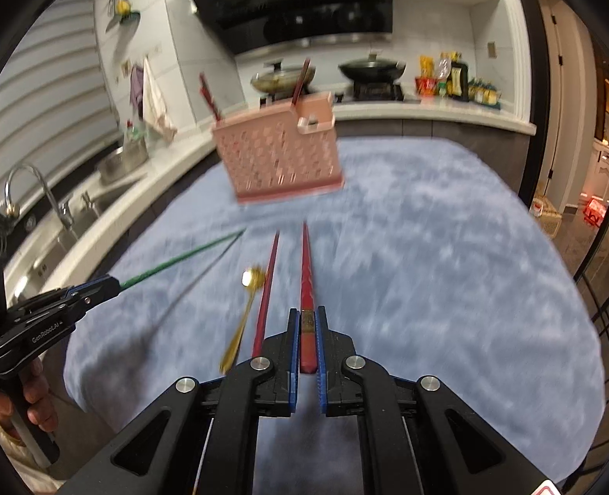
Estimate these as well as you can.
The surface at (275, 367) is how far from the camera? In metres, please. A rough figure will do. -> 0.07m from the camera.
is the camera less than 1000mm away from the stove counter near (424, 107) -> Yes.
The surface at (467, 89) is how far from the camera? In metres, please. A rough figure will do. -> Somewhere near 0.77m.
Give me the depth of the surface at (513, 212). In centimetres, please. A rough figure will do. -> 24cm or so.
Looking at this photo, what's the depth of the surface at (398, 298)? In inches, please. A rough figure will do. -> Looks like 8in.
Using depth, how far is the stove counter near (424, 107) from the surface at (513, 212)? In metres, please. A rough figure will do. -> I get 0.66m.
